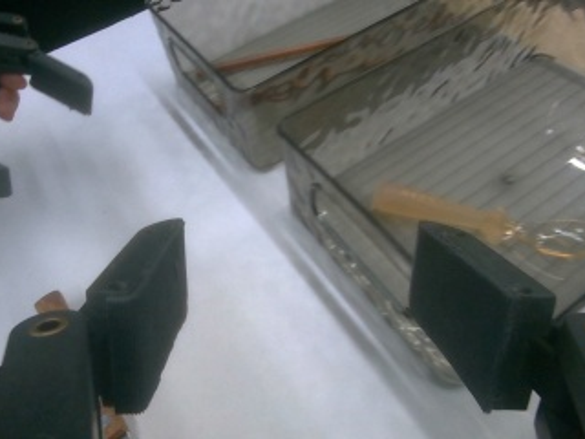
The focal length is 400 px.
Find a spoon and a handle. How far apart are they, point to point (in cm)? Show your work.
Spoon: at (563, 238), depth ≈ 23.8 cm
Handle: at (399, 200), depth ≈ 25.0 cm
Gap across the image ≈ 9.9 cm
Depth gap = 25.0 - 23.8 = 1.2 cm
Straight-line distance = sqrt(gap across the image^2 + depth gap^2) = sqrt(9.9^2 + 1.2^2) = 10.0 cm
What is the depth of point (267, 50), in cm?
37.9
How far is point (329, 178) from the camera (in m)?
0.191
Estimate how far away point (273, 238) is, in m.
0.267
